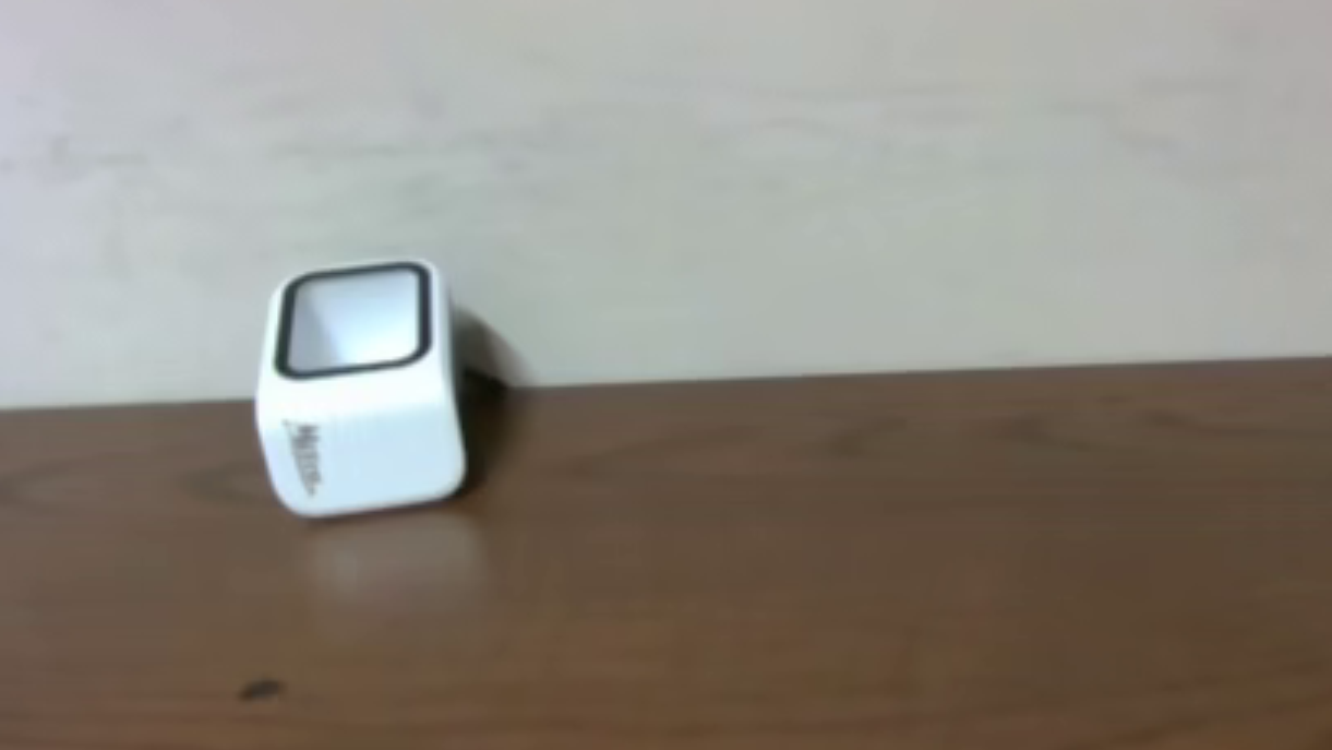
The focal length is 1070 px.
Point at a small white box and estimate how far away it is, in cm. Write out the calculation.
Pixel: (361, 378)
Opposite edges: (257, 398), (456, 378)
Size in the image = sqrt((456 - 257)**2 + (398 - 378)**2) = 200 px
Physical size ~ 8.6 cm
Distance = focal length * physical size / size in the image = 1070 * 8.6 / 200 = 46.0 cm
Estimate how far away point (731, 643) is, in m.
0.399
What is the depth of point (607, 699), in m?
0.375
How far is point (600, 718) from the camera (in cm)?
36.7
